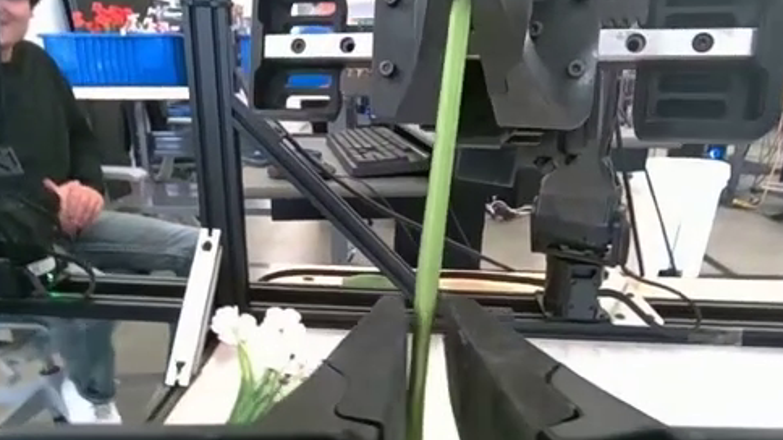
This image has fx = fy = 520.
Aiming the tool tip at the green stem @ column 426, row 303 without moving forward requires 0.001 meters left and 0.006 meters up.
